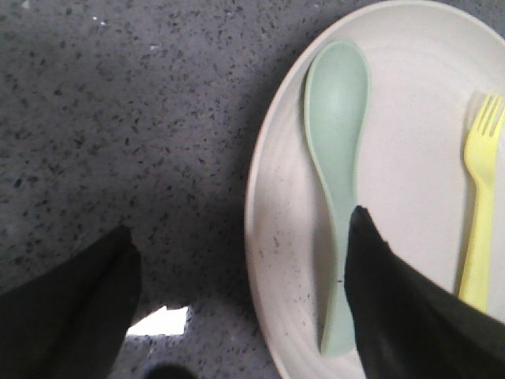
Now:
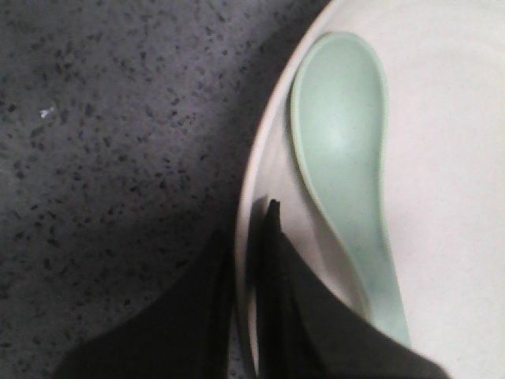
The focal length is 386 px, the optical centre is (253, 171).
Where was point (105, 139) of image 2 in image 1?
[183, 74]
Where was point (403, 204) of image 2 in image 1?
[373, 189]
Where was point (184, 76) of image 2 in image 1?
[241, 53]
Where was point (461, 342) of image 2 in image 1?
hidden
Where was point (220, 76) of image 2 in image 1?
[264, 60]
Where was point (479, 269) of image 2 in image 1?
[425, 259]
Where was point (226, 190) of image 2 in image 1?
[251, 134]
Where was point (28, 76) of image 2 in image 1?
[149, 22]
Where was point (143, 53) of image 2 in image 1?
[219, 31]
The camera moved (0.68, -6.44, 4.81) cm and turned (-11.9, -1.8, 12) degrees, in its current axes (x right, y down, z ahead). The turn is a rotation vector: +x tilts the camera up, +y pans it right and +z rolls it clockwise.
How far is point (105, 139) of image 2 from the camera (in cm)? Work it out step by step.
Match in image 1: (183, 74)
Lens distortion: small
Corrected for the turn = (183, 74) rotated by (11.9, 1.8, -12) degrees = (162, 1)
Shift in y = 1 − 139 = -138 px
Pixels from centre = 1 − 171 = -170 px
Depth = (focal length × move down − pixels from centre × move ahead) ÷ shift = (386 × (-6.44) − (-170) × 4.81) ÷ (-138) = (-2485.84 − (-817.7)) ÷ (-138) = -1668.14 ÷ (-138) = 12.1 cm
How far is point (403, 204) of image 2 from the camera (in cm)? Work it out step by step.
Match in image 1: (373, 189)
Lens distortion: small
Corrected for the turn = (373, 189) rotated by (11.9, 1.8, -12) degrees = (381, 81)
Shift in y = 81 − 204 = -123 px
Pixels from centre = 81 − 171 = -90 px
Depth = (focal length × move down − pixels from centre × move ahead) ÷ shift = (386 × (-6.44) − (-90) × 4.81) ÷ (-123) = (-2485.84 − (-432.9)) ÷ (-123) = -2052.94 ÷ (-123) = 16.7 cm
